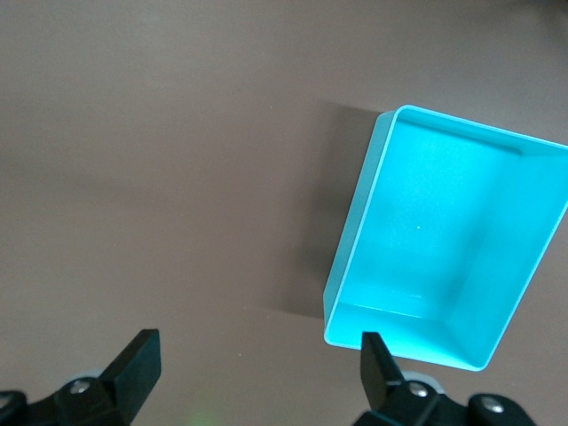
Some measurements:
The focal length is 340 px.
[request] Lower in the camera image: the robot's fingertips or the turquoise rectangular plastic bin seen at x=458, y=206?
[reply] the robot's fingertips
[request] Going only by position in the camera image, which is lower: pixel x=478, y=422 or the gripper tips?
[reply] pixel x=478, y=422
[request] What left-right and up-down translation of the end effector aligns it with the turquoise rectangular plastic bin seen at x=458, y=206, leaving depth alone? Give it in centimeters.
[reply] right 27.4, then up 3.1
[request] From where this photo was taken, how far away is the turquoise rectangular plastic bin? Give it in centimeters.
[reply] 51.5
